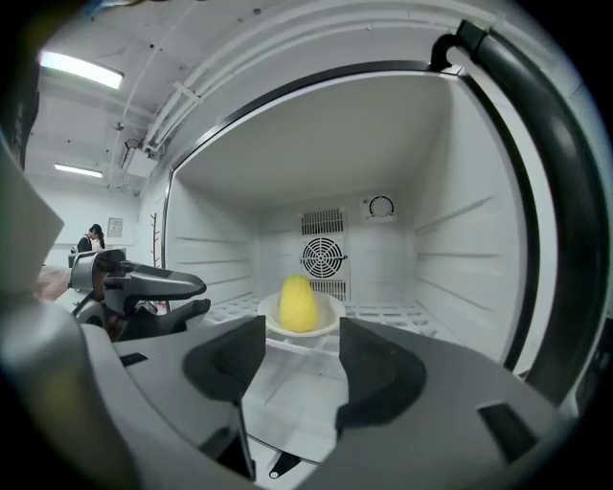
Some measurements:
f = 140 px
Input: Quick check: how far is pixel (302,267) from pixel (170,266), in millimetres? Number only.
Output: 237
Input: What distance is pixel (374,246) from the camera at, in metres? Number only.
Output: 0.251
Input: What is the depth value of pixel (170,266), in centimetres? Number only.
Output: 17.3
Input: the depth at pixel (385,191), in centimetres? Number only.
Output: 24.2
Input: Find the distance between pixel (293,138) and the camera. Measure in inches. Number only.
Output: 5.6
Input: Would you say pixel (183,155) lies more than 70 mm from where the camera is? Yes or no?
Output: yes
